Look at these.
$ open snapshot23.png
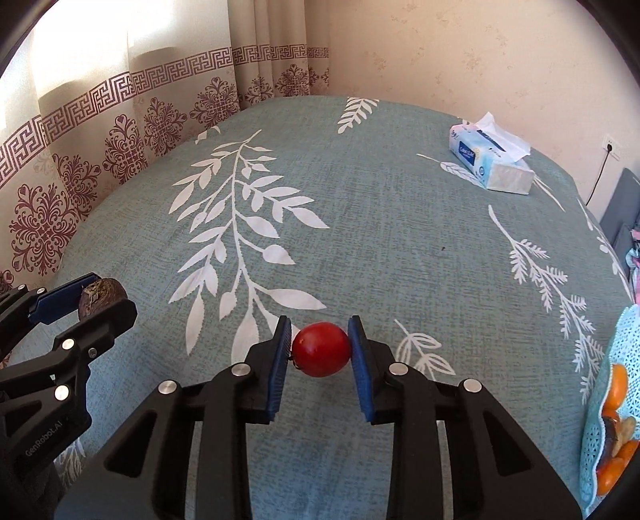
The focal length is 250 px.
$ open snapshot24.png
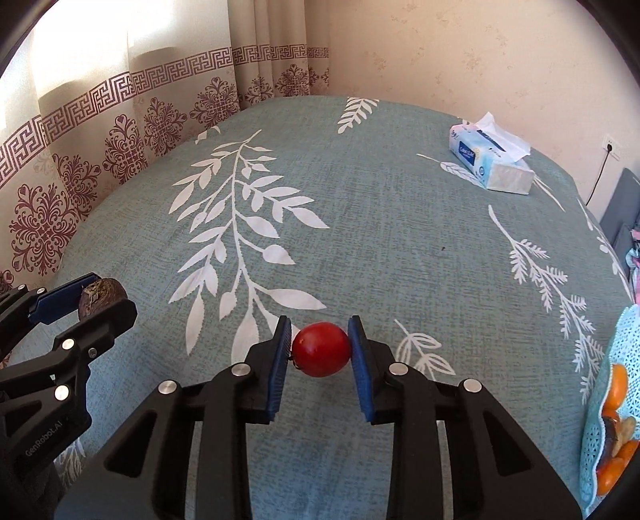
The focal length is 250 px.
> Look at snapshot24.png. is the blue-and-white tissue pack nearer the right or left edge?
right
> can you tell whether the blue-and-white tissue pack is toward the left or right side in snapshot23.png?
right
